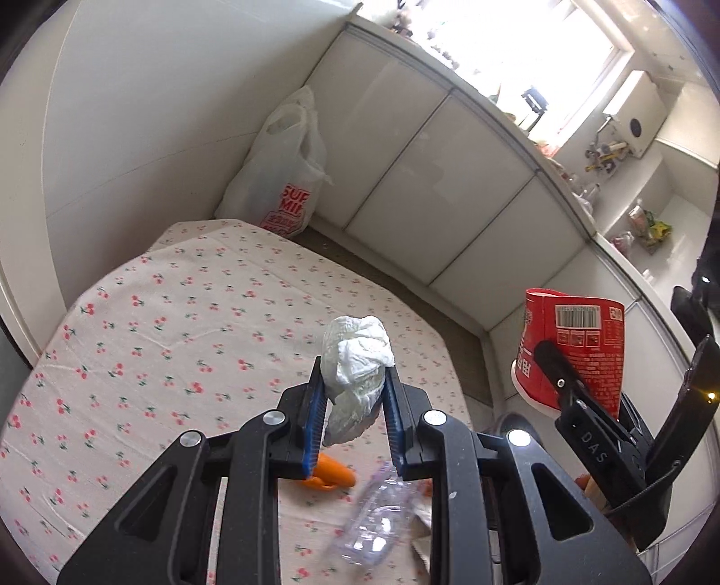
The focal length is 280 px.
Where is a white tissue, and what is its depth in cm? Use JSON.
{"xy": [356, 346], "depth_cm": 10.8}
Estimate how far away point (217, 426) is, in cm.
22.5
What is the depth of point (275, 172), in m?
0.676
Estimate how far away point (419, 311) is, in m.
1.088
